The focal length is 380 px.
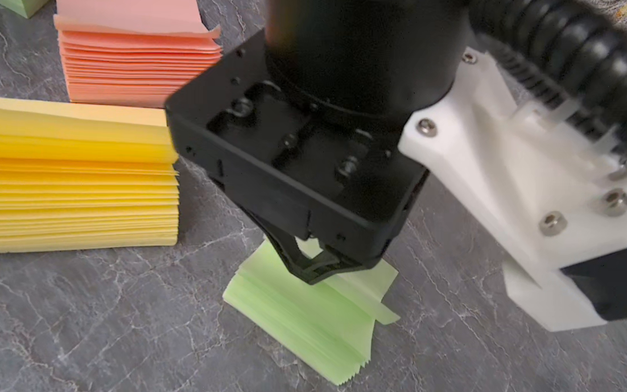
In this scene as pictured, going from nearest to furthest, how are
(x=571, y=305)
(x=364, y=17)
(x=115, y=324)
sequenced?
1. (x=364, y=17)
2. (x=571, y=305)
3. (x=115, y=324)

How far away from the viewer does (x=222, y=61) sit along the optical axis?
114 mm

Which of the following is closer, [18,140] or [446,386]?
[18,140]

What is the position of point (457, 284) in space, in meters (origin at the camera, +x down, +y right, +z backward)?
(0.061, 0.108, -0.272)

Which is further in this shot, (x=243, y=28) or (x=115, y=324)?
(x=243, y=28)

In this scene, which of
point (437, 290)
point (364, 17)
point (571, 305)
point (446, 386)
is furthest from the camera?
point (437, 290)

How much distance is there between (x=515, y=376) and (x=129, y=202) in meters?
0.265

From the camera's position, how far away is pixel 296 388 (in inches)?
7.96

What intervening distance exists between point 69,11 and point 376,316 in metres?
0.239

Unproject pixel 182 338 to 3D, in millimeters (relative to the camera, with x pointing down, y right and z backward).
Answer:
(69, -66, -196)

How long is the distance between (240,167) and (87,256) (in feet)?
0.464

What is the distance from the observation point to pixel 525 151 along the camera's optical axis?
107 millimetres

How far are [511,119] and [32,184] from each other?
0.620 feet

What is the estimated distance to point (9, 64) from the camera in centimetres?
23.3

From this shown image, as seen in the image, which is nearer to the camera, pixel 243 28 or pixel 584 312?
pixel 584 312

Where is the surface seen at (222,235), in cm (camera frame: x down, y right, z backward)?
(2.2, -5.2, -22.9)

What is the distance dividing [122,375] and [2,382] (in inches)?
1.73

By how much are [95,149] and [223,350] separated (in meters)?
0.107

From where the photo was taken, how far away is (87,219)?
7.25 inches

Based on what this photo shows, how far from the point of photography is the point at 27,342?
0.575 ft

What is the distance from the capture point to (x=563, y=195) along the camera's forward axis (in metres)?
0.104

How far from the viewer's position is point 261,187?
10.1 centimetres

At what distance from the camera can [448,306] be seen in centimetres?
26.0
